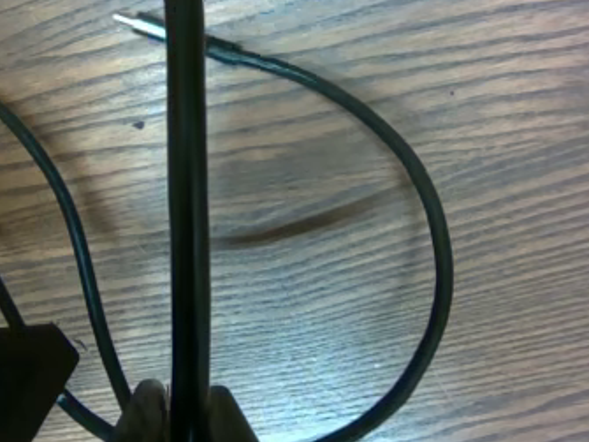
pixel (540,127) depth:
0.20 m
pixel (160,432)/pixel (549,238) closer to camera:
Pixel (160,432)
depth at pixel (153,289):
0.21 m
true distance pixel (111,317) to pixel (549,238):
0.16 m
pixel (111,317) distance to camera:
0.22 m
